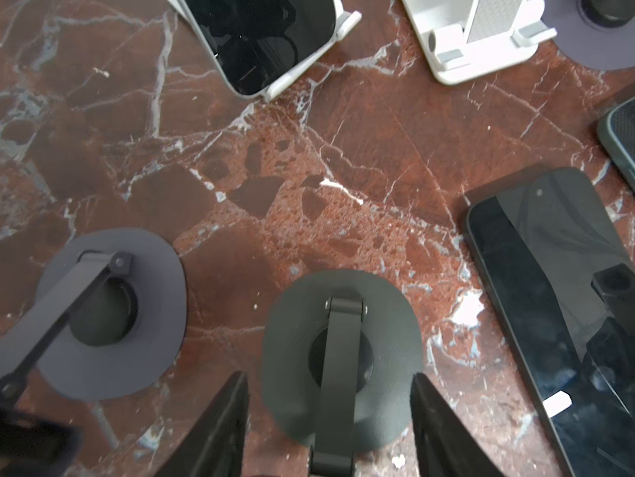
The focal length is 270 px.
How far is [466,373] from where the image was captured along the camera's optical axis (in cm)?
13.2

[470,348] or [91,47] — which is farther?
[91,47]

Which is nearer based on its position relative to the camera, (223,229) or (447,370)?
(447,370)

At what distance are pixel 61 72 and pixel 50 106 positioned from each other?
0.022m

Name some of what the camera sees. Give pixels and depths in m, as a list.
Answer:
- dark stand (343, 359): 0.119 m

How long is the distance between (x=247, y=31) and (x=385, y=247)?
0.119 metres

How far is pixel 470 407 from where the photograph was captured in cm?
12.9

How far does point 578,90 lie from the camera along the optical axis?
15.2cm

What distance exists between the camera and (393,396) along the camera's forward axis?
130 mm

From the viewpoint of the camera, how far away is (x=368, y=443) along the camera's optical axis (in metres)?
0.128

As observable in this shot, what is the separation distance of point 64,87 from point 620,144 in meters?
0.332

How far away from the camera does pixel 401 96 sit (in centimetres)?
16.0

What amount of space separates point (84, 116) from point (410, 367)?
23.4cm

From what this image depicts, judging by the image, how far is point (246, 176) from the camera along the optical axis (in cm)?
16.0

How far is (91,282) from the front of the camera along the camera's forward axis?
132mm

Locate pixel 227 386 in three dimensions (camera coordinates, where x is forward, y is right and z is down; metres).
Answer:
(0.086, -0.028, 0.043)

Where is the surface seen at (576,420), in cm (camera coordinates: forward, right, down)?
(12.0, 12.4, 8.1)

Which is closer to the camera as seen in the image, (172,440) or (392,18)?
(172,440)
